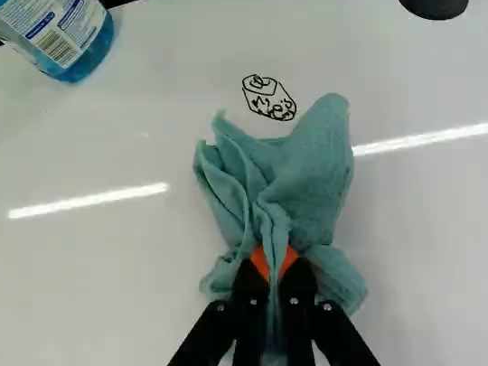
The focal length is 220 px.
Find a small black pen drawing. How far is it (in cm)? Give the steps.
Location: (269, 98)
Opposite edges: (242, 88), (297, 107)
Apparent span = sqrt((297 - 242)^2 + (107 - 88)^2) = 58 px
Physical span: about 6.9 cm
Depth = focal length * physical span / apparent span = 220 * 6.9 / 58 = 26.2 cm
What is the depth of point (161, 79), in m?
0.26
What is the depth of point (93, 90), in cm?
26.5
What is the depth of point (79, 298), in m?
0.23
